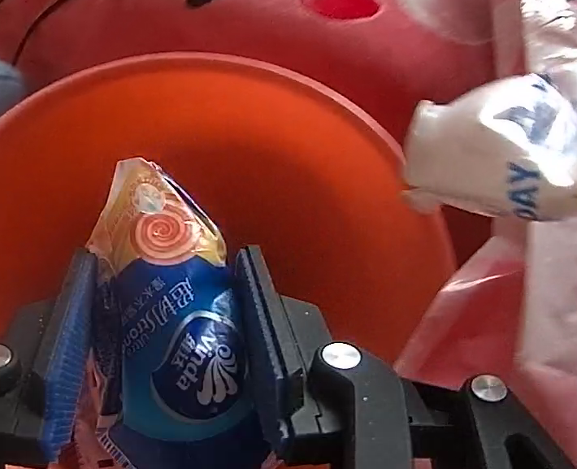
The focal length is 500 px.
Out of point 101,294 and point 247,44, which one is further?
point 247,44

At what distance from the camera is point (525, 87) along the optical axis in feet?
0.339

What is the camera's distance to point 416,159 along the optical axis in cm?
10.6

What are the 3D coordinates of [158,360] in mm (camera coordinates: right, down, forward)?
(-26, 27, 100)

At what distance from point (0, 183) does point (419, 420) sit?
0.185 m

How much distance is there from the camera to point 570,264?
4.74 inches

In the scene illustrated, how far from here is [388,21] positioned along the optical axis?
0.923ft

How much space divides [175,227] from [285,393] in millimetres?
50

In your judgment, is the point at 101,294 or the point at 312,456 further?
the point at 101,294

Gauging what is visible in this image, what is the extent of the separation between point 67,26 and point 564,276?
0.318 metres

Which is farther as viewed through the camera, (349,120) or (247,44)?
(247,44)

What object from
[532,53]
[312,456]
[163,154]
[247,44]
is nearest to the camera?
[312,456]

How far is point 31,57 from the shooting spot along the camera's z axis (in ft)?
0.975

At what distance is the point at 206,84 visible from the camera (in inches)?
8.75

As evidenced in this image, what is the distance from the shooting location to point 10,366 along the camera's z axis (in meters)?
0.072

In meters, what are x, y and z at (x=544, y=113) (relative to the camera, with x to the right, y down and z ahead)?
(0.058, -0.023, 0.099)

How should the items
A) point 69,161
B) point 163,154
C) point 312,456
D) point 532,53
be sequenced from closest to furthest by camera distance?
point 312,456
point 532,53
point 69,161
point 163,154

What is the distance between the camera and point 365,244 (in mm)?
237

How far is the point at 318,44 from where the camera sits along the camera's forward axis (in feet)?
0.871

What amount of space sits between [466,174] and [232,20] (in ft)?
0.719

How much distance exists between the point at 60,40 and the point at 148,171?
23.5cm

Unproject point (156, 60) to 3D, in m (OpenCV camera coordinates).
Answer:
(-0.058, -0.078, 0.209)

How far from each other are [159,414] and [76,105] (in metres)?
0.155
